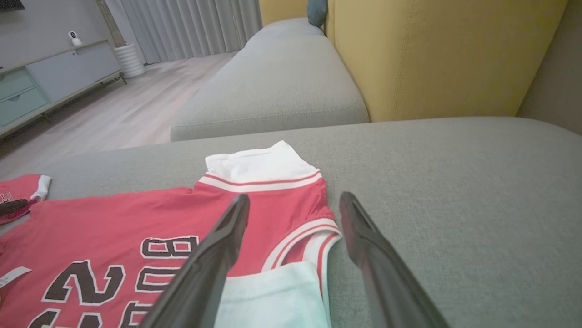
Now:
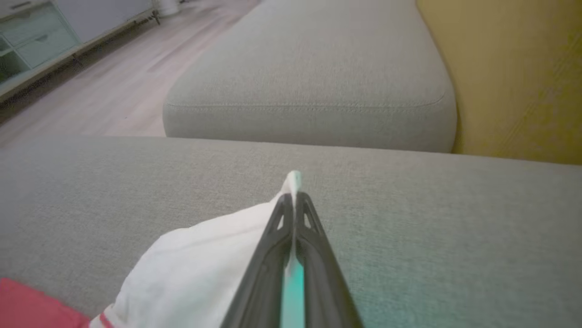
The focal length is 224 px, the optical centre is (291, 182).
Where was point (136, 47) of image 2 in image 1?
[106, 103]
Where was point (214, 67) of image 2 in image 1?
[209, 100]
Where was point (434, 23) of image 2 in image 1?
[350, 66]
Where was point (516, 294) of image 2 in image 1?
[374, 148]
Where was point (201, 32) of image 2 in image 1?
[169, 88]
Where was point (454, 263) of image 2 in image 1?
[351, 145]
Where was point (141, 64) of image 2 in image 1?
[114, 117]
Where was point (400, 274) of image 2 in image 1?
[330, 151]
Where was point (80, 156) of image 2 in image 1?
[133, 150]
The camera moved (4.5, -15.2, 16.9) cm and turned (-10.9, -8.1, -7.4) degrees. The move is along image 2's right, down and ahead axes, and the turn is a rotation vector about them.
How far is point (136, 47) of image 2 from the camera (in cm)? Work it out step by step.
Same point in image 1: (106, 103)
Lens distortion: small
Without the rotation = (106, 103) rotated by (10.9, 8.1, 7.4) degrees = (153, 40)
Shift in x = 153 − 136 = 17 px
Pixels from centre = 153 − 291 = -138 px
Depth = (focal length × move right − pixels from centre × move ahead) / shift = (224 × 4.5 − (-138) × 16.9) / 17 = (1008 − (-2332.2)) / 17 = 3340.2 / 17 = 196.5 cm
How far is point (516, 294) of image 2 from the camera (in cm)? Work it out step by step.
Same point in image 1: (374, 148)
Lens distortion: too large to triangulate
Estimated depth ≈ 12.0 cm
